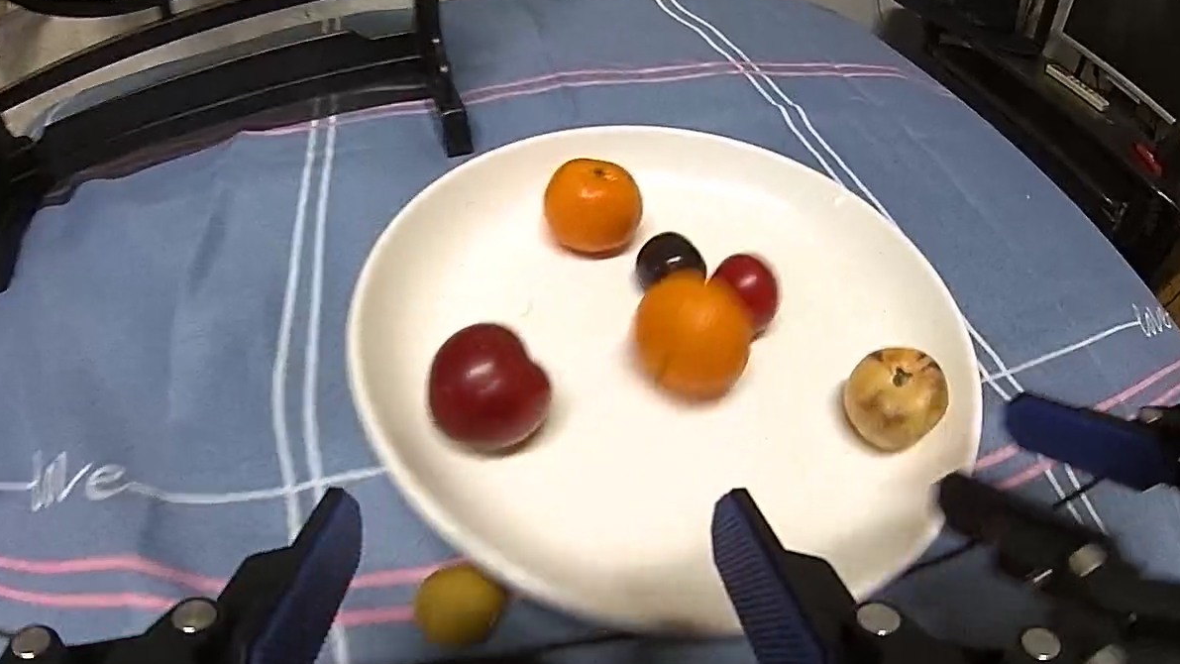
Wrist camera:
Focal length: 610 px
If this photo were rotated a quarter turn clockwise, would the dark red apple end up above or below the small red fruit seen at column 750, row 288?
above

Is this statement true or false: the dark red apple is not to the left of the tan fruit seen at column 897, row 397?
false

Which side should I shove the white plate seen at column 832, row 501 from, left or right, so it slides out of the frame across the closer side edge?
left

Would making a life-size cutout of the white plate seen at column 832, row 501 as large as the tan fruit seen at column 897, row 397 really is require scaling it up?
no

In a largest-first ranking, would it be wrong to place the dark red apple behind the white plate seen at column 832, row 501?
no

